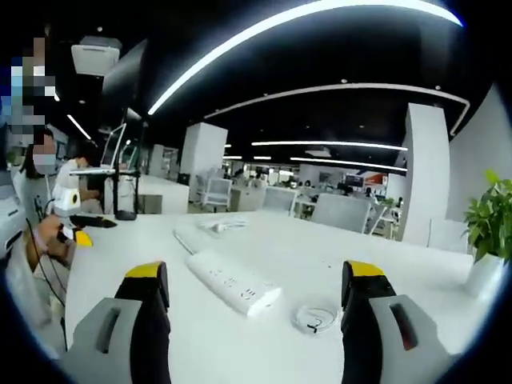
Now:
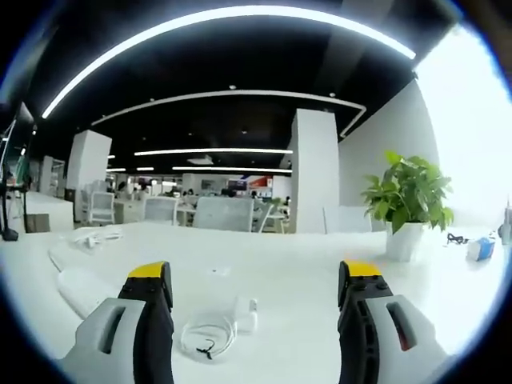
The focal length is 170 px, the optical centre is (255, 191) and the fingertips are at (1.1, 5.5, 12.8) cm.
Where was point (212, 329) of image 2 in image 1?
[322, 312]
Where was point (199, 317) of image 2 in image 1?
[314, 301]
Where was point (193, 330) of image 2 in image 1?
[307, 311]
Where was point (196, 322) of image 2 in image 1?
[311, 304]
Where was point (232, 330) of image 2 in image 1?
[338, 315]
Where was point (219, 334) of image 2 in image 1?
[326, 316]
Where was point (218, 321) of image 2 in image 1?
[328, 306]
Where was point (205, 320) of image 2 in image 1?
[318, 304]
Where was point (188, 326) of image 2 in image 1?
[304, 307]
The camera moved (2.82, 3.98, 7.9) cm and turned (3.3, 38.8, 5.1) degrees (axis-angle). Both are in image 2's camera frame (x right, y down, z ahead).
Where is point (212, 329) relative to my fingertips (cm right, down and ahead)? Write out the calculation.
Same point in image 1: (322, 312)
Lens distortion: too large to triangulate
Depth by eye ≈ 16.0 cm
Right of the camera ≈ -5.5 cm
Down from the camera ≈ 17.8 cm
From the fingertips = (right, down, depth) − fingertips = (-5.5, 17.8, 16.0) − (1.1, 5.5, 12.8) = (-6.6, 12.3, 3.2) cm
Between the fingers? no
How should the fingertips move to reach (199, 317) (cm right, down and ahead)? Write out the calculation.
Same point in image 1: (314, 301)
Lens distortion: too large to triangulate
Depth by eye ≈ 18.7 cm
Right of the camera ≈ -8.1 cm
Down from the camera ≈ 18.4 cm
From the fingertips = (right, down, depth) − fingertips = (-8.1, 18.4, 18.7) − (1.1, 5.5, 12.8) = (-9.2, 12.9, 5.9) cm
Between the fingers? no
